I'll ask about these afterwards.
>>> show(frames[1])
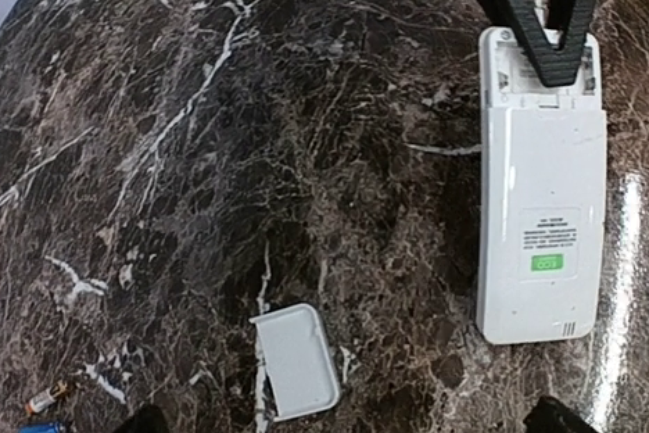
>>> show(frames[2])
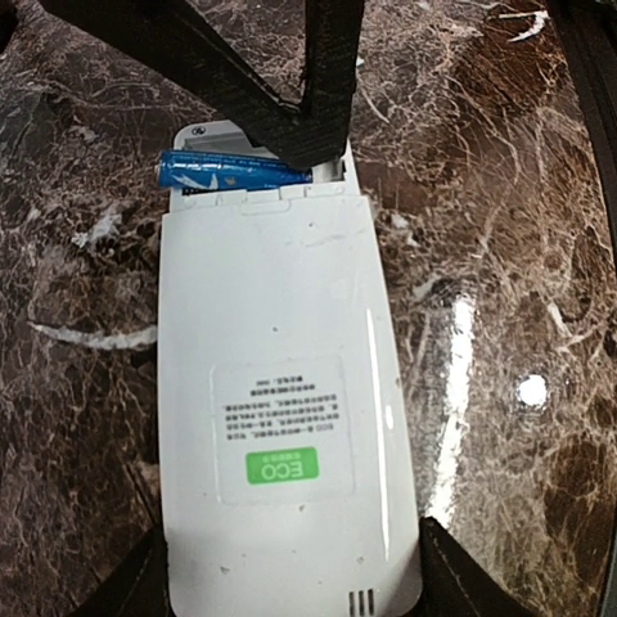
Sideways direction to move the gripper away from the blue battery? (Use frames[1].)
right

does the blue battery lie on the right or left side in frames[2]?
left

